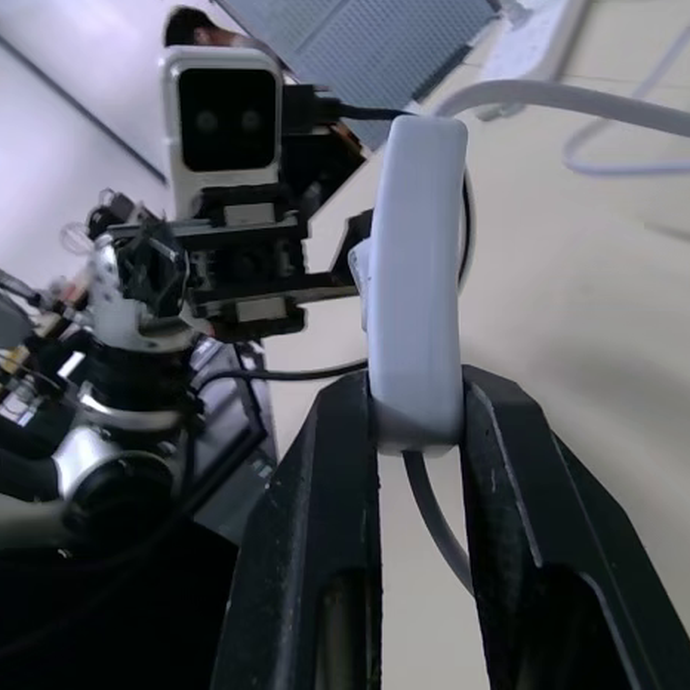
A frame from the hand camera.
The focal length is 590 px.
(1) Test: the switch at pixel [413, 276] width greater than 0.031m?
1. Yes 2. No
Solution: 2
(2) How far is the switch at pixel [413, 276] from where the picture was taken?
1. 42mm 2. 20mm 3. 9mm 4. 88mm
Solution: 4
